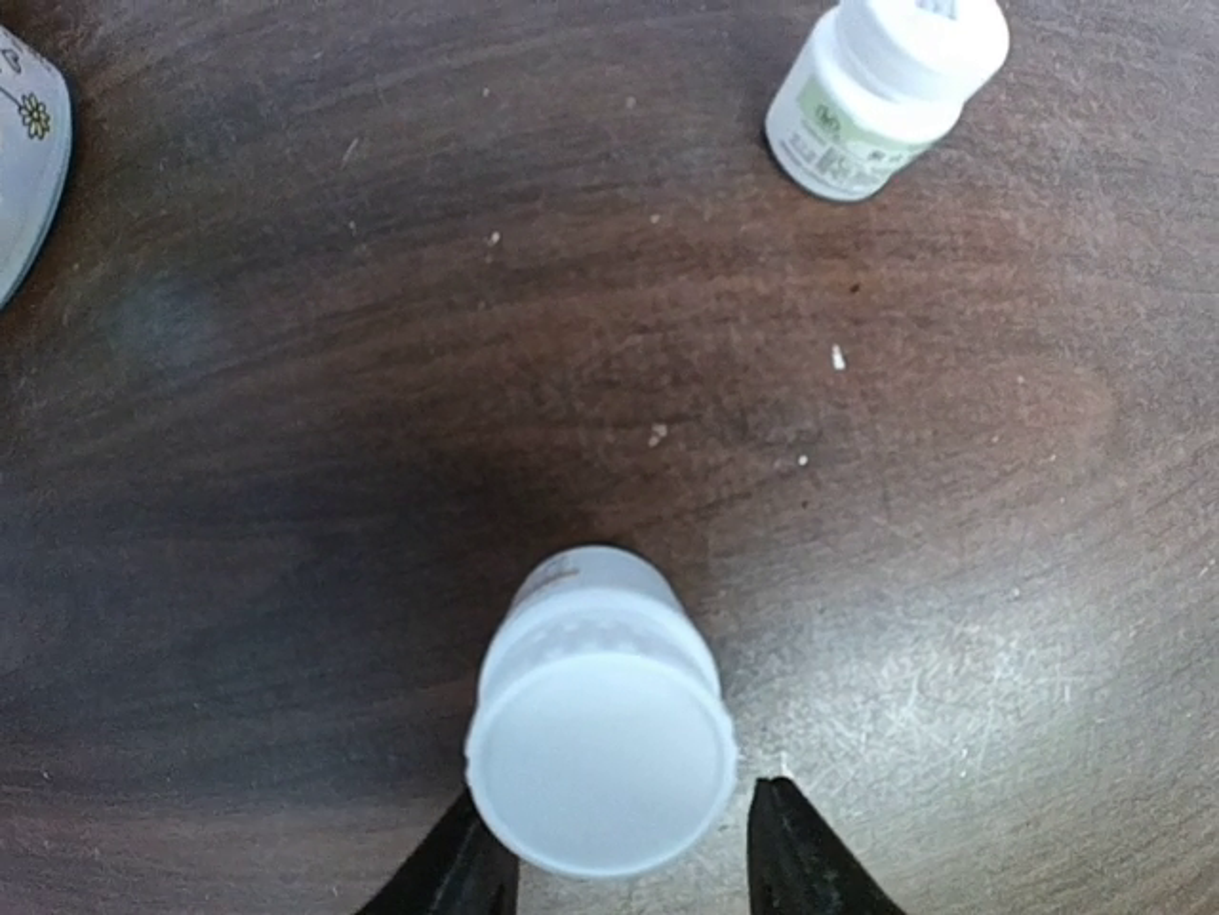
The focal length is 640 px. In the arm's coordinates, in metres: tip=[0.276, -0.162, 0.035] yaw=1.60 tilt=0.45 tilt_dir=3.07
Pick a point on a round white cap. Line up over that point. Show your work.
Round white cap: pixel (602, 757)
Spot straight below the gripper: (626, 743)
Offset right in the image ≈ -0.005 m
Offset up in the image ≈ 0.023 m (measured in the arm's xy plane; from this camera angle, the point appears below the landing spot)
Image right, in the arm's axes = (cos(yaw), sin(yaw)) = (cos(1.60), sin(1.60)) = (-0.029, 1.000)
Image up, in the arm's axes = (-sin(yaw), cos(yaw)) = (-1.000, -0.029)
Move = offset right × image right + offset up × image up = -0.005 × (-0.029, 1.000) + 0.023 × (-1.000, -0.029) = (-0.023, -0.006) m
Target = tip + move = (0.276, -0.162) + (-0.023, -0.006) = (0.253, -0.168) m
Distance to move = √((-0.023)² + (-0.006)²) = 0.024 m
Lined up already (within 0.02 m)? 0.024 ≥ 0.02, so no
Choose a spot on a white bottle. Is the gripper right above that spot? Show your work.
White bottle: pixel (882, 77)
Spot straight below the gripper: (626, 743)
Offset right in the image ≈ 0.036 m
Offset up in the image ≈ 0.114 m
Image right, in the arm's axes = (cos(yaw), sin(yaw)) = (cos(1.60), sin(1.60)) = (-0.029, 1.000)
Image up, in the arm's axes = (-sin(yaw), cos(yaw)) = (-1.000, -0.029)
Move = offset right × image right + offset up × image up = 0.036 × (-0.029, 1.000) + 0.114 × (-1.000, -0.029) = (-0.115, 0.033) m
Target = tip + move = (0.276, -0.162) + (-0.115, 0.033) = (0.161, -0.129) m
Distance to move = √((-0.115)² + 0.033²) = 0.120 m
Lined up (within 0.02 m)? 0.120 ≥ 0.02, so no
